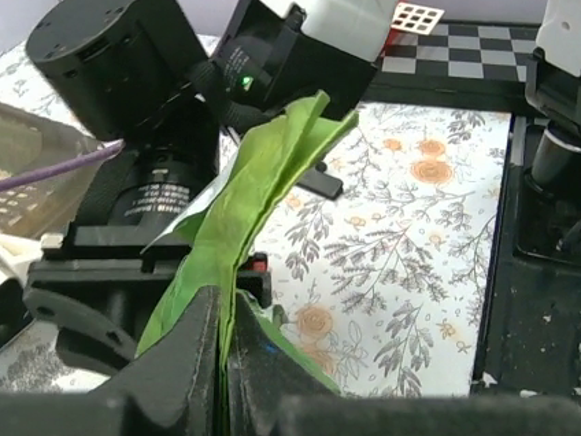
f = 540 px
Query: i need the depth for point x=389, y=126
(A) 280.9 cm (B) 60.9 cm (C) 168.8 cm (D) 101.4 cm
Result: (B) 60.9 cm
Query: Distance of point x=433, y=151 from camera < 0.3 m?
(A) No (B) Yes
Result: (A) No
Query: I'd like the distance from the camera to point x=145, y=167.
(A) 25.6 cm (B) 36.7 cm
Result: (A) 25.6 cm
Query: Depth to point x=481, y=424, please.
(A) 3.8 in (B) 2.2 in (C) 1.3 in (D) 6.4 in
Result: (C) 1.3 in
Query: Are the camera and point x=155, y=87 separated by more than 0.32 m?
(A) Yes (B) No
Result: (B) No
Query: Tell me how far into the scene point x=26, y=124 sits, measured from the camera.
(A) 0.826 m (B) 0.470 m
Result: (B) 0.470 m
